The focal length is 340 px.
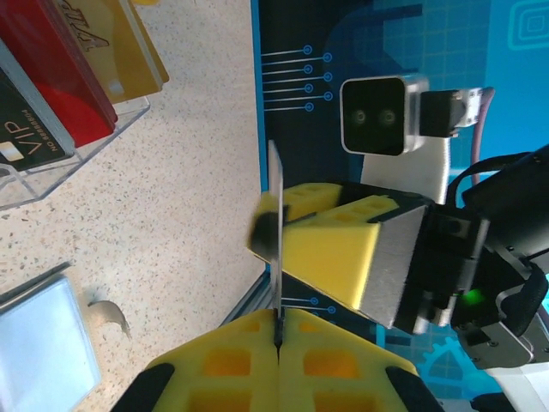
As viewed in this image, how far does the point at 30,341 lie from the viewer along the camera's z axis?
215mm

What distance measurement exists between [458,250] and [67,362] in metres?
0.27

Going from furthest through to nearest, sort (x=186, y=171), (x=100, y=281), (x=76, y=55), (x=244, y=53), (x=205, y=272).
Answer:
(x=244, y=53)
(x=205, y=272)
(x=186, y=171)
(x=100, y=281)
(x=76, y=55)

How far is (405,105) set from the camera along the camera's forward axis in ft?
0.55

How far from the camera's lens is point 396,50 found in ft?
2.03

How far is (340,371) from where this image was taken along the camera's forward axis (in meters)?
0.07

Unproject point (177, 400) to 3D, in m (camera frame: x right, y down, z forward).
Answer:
(-0.016, 0.031, 0.053)

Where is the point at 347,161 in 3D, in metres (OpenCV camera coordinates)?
(0.150, -0.089, 0.682)

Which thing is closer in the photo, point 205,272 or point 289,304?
point 205,272

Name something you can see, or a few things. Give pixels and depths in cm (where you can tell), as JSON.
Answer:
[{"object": "gold card", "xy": [129, 43], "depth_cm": 20.3}, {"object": "black card", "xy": [25, 142], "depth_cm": 17.5}, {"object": "red card", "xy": [60, 60], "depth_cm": 17.7}, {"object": "clear stand", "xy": [51, 166]}]

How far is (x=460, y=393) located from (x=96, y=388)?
667 mm

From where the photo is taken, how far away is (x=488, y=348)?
235 mm

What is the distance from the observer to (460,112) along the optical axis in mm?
163

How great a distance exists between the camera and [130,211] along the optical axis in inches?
12.37

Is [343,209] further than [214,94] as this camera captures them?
No

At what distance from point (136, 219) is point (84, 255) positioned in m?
0.07

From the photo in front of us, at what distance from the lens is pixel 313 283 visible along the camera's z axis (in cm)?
12.7

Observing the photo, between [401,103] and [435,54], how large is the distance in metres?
0.54
